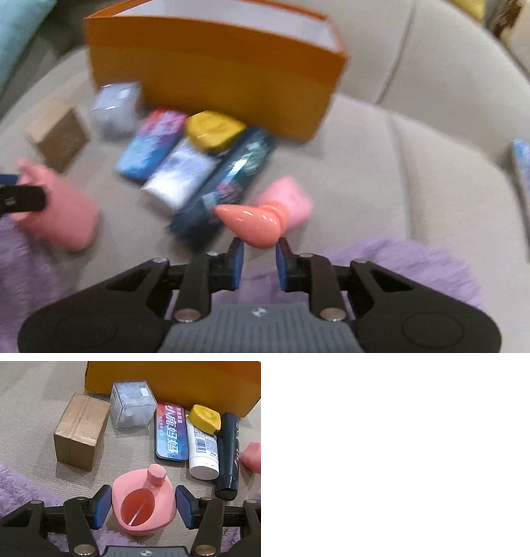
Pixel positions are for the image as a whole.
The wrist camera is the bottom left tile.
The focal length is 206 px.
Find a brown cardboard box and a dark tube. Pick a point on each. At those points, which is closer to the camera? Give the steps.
Brown cardboard box: pixel (81, 430), depth ≈ 17.9 cm
Dark tube: pixel (227, 455), depth ≈ 24.6 cm
Compare the depths: 17.9 < 24.6
Answer: brown cardboard box
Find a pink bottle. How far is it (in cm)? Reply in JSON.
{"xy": [143, 504], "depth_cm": 14.0}
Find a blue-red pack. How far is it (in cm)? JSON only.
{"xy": [169, 430], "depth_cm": 25.6}
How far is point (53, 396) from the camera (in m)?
0.261
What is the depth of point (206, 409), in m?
0.284
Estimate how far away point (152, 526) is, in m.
0.131
